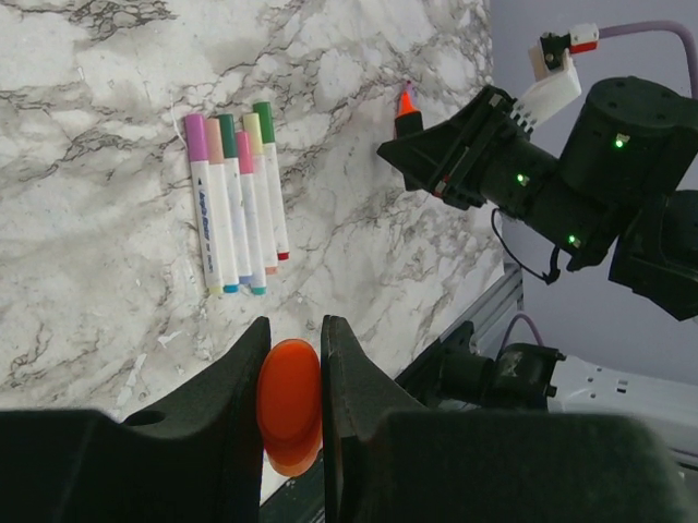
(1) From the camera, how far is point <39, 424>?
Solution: Roughly 1.3 in.
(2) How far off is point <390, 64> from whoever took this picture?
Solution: Roughly 19.7 in.
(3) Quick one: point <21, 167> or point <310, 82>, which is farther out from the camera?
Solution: Point <310, 82>.
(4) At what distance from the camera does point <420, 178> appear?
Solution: Roughly 17.2 in.
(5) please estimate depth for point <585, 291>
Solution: Roughly 31.7 in.
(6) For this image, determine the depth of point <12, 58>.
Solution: Roughly 8.9 in.
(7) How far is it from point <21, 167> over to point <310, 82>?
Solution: Roughly 9.5 in.
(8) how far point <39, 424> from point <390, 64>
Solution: Roughly 20.6 in.
